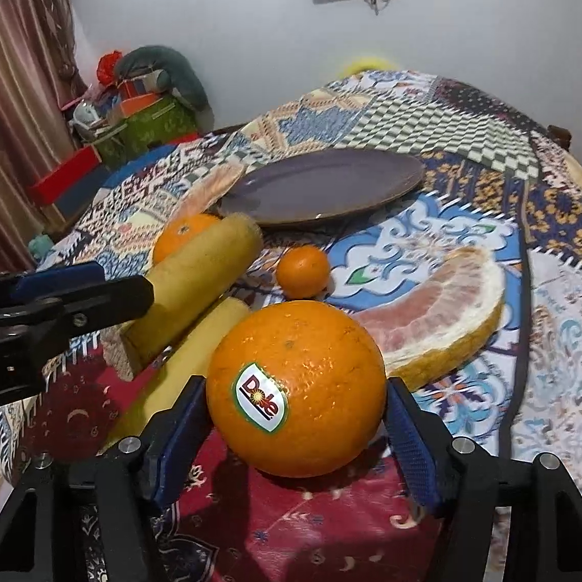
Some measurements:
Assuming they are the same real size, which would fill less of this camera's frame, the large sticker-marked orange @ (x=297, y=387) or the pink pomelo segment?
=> The pink pomelo segment.
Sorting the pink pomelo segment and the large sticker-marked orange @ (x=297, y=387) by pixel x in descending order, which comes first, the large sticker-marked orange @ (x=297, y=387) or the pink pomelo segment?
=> The pink pomelo segment.
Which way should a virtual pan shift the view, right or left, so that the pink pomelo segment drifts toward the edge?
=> Left.
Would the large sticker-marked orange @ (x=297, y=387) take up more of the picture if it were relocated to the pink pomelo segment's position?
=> No.
